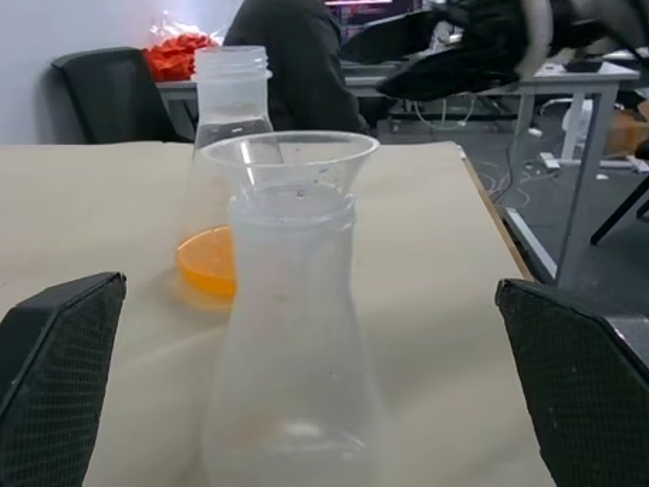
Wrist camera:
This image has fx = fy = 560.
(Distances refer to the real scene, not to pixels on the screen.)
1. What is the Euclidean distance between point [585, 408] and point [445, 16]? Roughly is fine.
About 327 mm, straight-line.
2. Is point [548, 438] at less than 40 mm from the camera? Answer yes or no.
no
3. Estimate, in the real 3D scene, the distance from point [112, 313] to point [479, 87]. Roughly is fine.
Around 317 mm, point to point.
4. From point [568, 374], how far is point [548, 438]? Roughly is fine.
Around 12 mm.
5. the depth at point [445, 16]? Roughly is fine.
Looks like 358 mm.
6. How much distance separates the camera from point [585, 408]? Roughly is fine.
Roughly 76 mm.
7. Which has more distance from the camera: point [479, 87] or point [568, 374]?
It's point [479, 87].
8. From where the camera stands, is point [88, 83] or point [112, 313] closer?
Point [112, 313] is nearer the lens.
